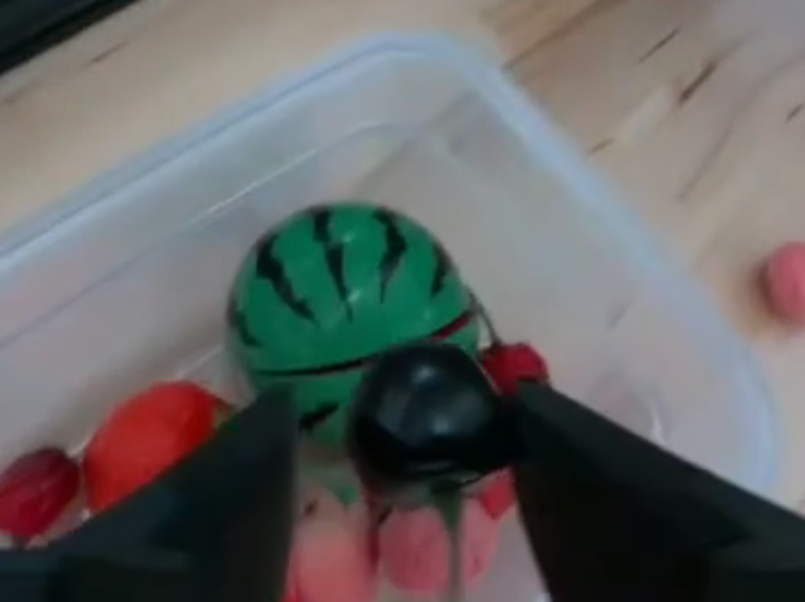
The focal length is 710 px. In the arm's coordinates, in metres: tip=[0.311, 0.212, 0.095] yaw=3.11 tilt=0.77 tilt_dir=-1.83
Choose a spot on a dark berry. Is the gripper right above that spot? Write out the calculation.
Dark berry: at (425, 416)
Going straight down, the gripper lands at: (398, 411)
Gap right in the picture ≈ 0.000 m
Gap up in the picture ≈ -0.003 m
Picture right, in the arm's axes = (cos(yaw), sin(yaw)) = (cos(3.11), sin(3.11)) = (-1.000, 0.032)
Picture up, in the arm's axes = (-sin(yaw), cos(yaw)) = (-0.032, -1.000)
Move = gap right × picture right + gap up × picture up = 0.000 × (-1.000, 0.032) + (-0.003) × (-0.032, -1.000) = (0.000, 0.003) m
New position = tip + move = (0.311, 0.212) + (0.000, 0.003) = (0.311, 0.215) m
Length of the move = √(0.000² + 0.003²) = 0.003 m
Lined up (within 0.02 m)? 0.003 < 0.02, so yes
